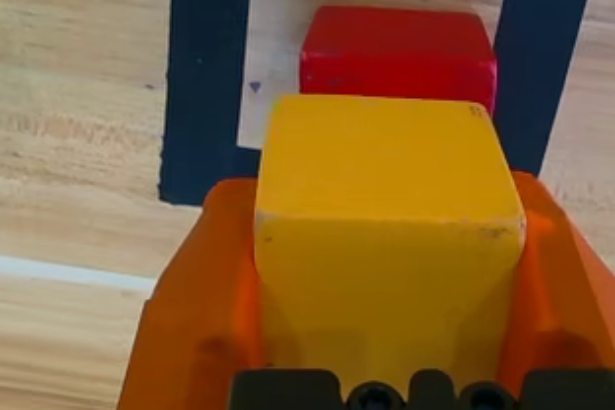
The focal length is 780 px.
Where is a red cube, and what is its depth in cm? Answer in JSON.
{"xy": [397, 54], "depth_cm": 15.7}
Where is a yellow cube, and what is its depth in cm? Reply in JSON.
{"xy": [387, 198], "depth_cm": 11.6}
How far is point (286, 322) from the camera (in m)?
0.12
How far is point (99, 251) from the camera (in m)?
0.23
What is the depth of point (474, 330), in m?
0.12
